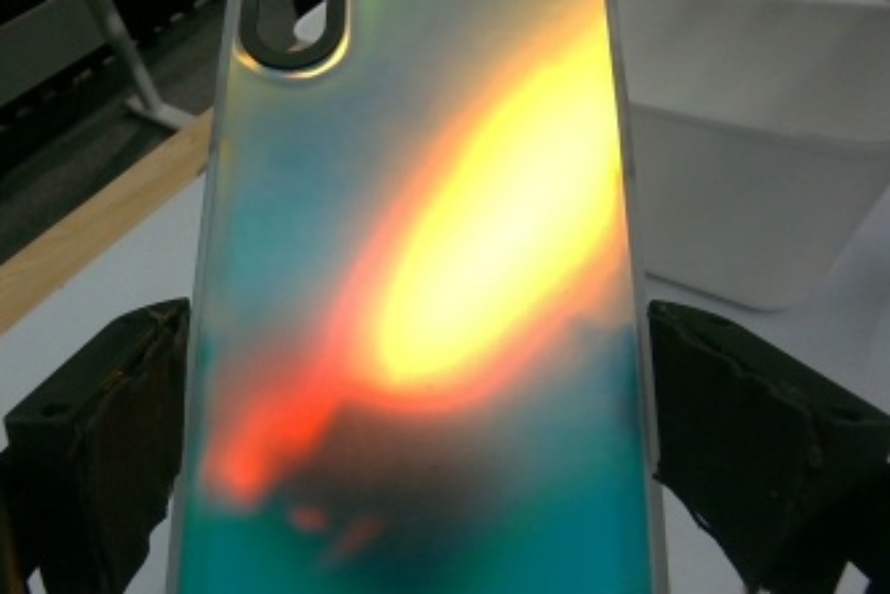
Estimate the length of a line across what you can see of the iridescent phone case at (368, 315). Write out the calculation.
True size ≈ 6.4 cm
Edges: (196, 315), (634, 315)
Size in pixels = 634 - 196 = 438 px
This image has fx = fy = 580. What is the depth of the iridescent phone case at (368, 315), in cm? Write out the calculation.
Distance from the camera = focal length * true size / size in pixels = 580 * 6.4 / 438 = 8.5 cm
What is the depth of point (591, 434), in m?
0.082
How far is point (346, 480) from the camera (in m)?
0.080
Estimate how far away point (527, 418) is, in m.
0.081
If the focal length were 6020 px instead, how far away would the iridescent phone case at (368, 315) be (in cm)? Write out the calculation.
Distance from the camera = focal length * true size / size in pixels = 6020 * 6.4 / 438 = 88.0 cm
